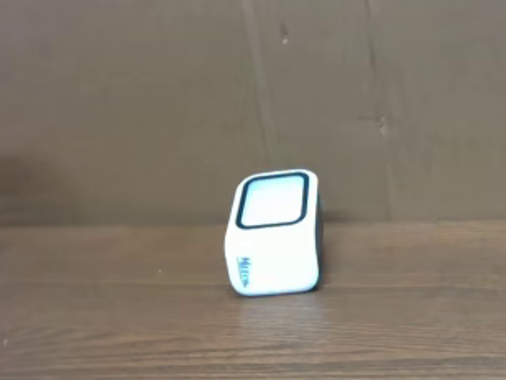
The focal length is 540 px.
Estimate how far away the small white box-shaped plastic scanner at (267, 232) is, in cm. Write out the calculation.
True span ≈ 9.2 cm
Opposite edges: (227, 232), (321, 232)
Apparent span = 321 - 227 = 94 px
Depth = focal length · true span / apparent span = 540 · 9.2 / 94 = 52.9 cm
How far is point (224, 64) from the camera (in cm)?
63.5
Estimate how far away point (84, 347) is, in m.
0.490
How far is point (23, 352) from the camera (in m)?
0.497
